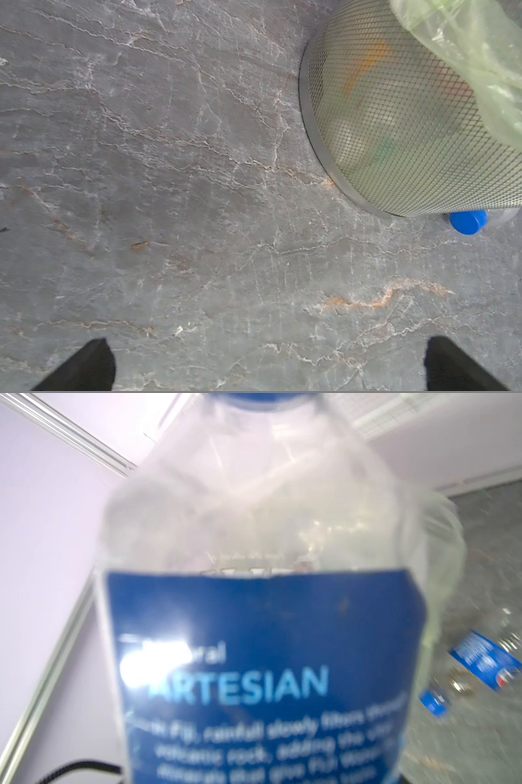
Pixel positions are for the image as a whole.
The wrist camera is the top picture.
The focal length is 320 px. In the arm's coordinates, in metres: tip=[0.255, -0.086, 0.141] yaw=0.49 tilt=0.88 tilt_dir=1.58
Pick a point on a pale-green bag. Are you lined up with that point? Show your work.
Pale-green bag: pixel (488, 63)
Spot straight below the gripper: (160, 317)
Error right in the picture ≈ 0.100 m
Error up in the picture ≈ 0.110 m
Picture right, in the arm's axes = (cos(yaw), sin(yaw)) = (cos(0.49), sin(0.49)) = (0.882, 0.471)
Picture up, in the arm's axes = (-sin(yaw), cos(yaw)) = (-0.471, 0.882)
Move = error right × picture right + error up × picture up = 0.100 × (0.882, 0.471) + 0.110 × (-0.471, 0.882) = (0.036, 0.144) m
Target = tip + move = (0.255, -0.086) + (0.036, 0.144) = (0.291, 0.058) m
Distance to move = √(0.036² + 0.144²) = 0.148 m
Lined up (within 0.02 m)? 0.148 ≥ 0.02, so no
